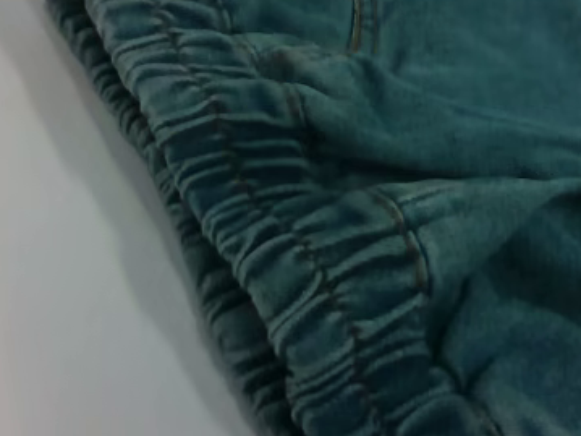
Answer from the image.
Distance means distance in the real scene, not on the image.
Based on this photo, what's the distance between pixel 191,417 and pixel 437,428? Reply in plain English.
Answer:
Measured point to point, pixel 191,417 and pixel 437,428 are 5.2 cm apart.
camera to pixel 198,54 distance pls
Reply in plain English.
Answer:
Along the camera's viewing axis, pixel 198,54 is 24.8 cm out.
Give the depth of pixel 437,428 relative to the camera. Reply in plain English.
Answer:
The distance from the camera to pixel 437,428 is 21.0 cm.
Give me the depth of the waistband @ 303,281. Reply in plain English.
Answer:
Measured from the camera, the waistband @ 303,281 is 21.6 cm away.
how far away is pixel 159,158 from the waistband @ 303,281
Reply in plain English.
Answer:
A straight line from the waistband @ 303,281 to pixel 159,158 would be 5.1 cm long.
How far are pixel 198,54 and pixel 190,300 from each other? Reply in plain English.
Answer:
The straight-line distance between pixel 198,54 and pixel 190,300 is 6.3 cm.
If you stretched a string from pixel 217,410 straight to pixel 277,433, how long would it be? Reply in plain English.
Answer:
The estimated distance from pixel 277,433 to pixel 217,410 is 1.4 cm.
